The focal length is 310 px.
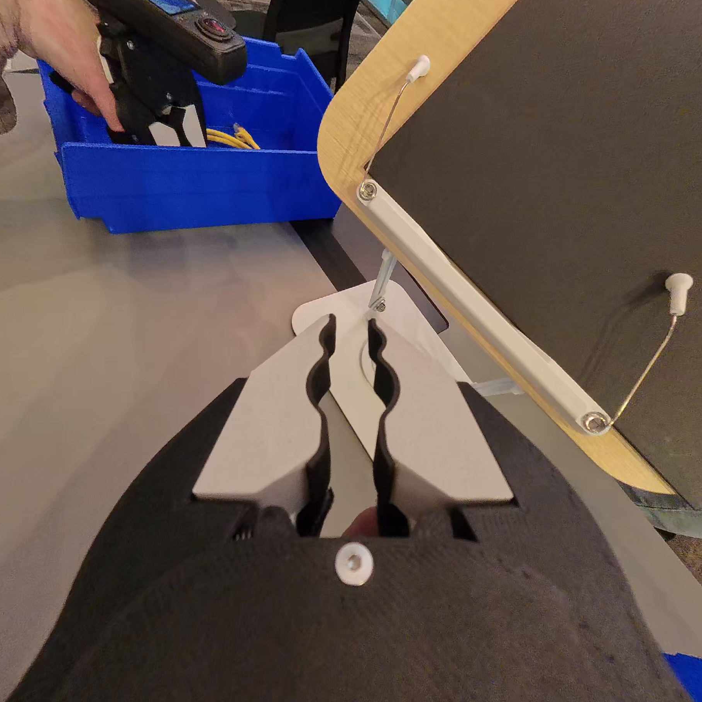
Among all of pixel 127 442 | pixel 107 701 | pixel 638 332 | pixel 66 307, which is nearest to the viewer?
pixel 107 701

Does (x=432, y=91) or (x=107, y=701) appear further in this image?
(x=432, y=91)

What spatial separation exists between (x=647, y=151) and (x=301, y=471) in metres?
0.250

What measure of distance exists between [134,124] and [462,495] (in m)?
0.372

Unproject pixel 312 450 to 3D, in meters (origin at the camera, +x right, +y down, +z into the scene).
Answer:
(-0.009, 0.023, 0.073)

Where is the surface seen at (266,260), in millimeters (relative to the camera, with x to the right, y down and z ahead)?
(-100, -107, 373)

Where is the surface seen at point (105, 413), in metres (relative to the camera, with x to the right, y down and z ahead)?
(-0.199, 0.051, 0.252)

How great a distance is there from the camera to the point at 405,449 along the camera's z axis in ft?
0.240

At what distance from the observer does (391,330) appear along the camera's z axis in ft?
0.393

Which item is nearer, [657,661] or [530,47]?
[657,661]

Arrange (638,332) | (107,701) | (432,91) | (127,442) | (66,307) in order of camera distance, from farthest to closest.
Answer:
(66,307) > (127,442) > (432,91) > (638,332) > (107,701)

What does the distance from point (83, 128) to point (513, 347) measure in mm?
520

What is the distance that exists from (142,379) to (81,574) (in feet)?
0.850

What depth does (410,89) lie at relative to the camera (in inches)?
8.13

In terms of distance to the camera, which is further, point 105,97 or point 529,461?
point 105,97

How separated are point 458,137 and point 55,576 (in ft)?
1.260

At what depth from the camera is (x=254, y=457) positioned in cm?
7.1

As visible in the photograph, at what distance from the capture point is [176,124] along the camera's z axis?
12.23 inches

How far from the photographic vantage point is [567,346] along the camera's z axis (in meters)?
0.186

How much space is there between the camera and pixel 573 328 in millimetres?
186

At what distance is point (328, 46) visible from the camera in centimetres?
110.3

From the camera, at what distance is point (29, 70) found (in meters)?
0.391

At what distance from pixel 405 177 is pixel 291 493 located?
20.7 cm
